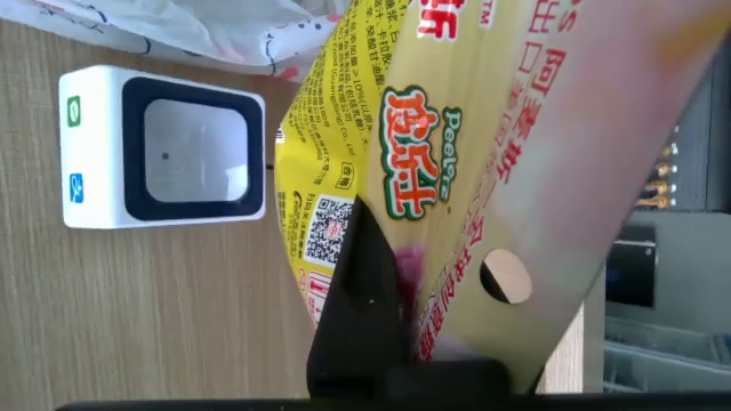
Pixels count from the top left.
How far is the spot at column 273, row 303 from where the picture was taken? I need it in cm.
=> 35.8 cm
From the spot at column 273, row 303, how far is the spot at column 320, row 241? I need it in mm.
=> 275 mm
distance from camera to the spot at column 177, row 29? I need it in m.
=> 0.220 m
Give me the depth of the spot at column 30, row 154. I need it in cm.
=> 21.5 cm
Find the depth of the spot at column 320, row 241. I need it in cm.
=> 10.7 cm
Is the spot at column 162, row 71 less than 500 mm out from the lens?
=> yes
